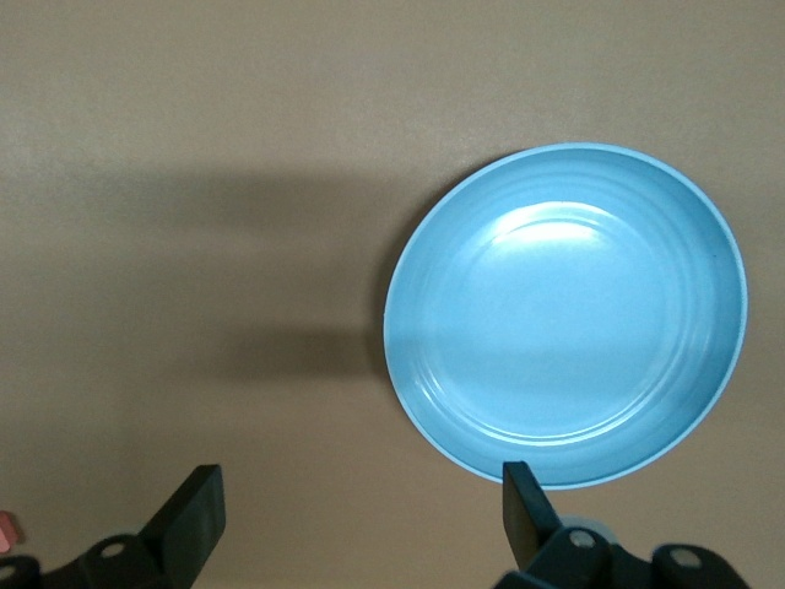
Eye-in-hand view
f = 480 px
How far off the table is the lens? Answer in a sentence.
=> The camera is 27.1 centimeters above the table.
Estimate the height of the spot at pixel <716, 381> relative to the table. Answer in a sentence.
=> The spot at pixel <716, 381> is 2.4 centimeters above the table.
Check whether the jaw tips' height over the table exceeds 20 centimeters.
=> Nope.
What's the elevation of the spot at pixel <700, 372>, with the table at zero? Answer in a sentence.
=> Measured up from the table, the spot at pixel <700, 372> is at 1.8 centimeters.
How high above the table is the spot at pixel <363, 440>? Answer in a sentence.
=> Measured up from the table, the spot at pixel <363, 440> is at 0.0 centimeters.
